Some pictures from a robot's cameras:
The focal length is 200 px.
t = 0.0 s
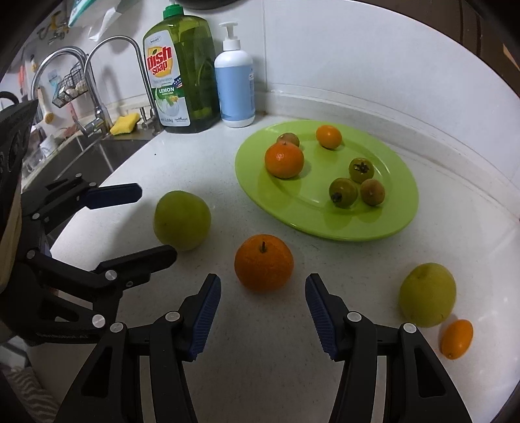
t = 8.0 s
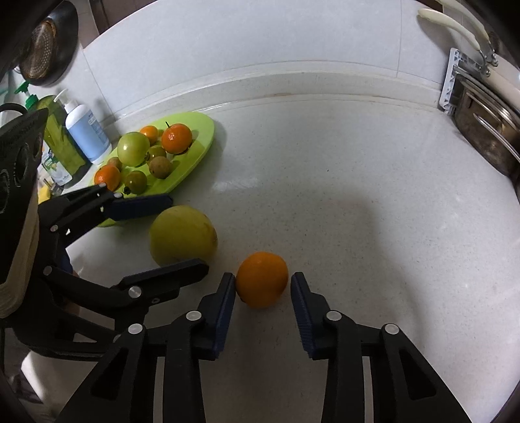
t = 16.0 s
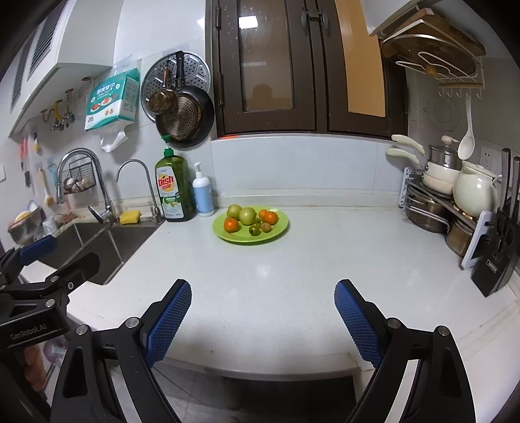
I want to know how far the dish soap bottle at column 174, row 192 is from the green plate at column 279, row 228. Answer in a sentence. The actual distance between the dish soap bottle at column 174, row 192 and the green plate at column 279, row 228 is close to 35.3 cm.
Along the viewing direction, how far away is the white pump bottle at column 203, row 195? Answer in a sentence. Seen from the camera, the white pump bottle at column 203, row 195 lies at a depth of 63.5 cm.
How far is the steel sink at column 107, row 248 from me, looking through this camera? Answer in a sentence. The depth at the steel sink at column 107, row 248 is 54.3 cm.
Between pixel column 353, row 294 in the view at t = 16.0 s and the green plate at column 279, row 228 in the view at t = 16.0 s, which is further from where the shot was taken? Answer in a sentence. In terms of distance to the camera, between the green plate at column 279, row 228 in the view at t = 16.0 s and pixel column 353, row 294 in the view at t = 16.0 s the larger belongs to the green plate at column 279, row 228 in the view at t = 16.0 s.
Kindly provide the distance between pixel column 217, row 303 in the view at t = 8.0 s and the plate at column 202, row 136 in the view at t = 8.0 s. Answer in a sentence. A straight line from pixel column 217, row 303 in the view at t = 8.0 s to the plate at column 202, row 136 in the view at t = 8.0 s would be 20.5 cm long.
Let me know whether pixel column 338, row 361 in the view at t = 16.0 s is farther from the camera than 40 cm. no
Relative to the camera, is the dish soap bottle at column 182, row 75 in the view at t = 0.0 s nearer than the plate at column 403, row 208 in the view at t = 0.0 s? no
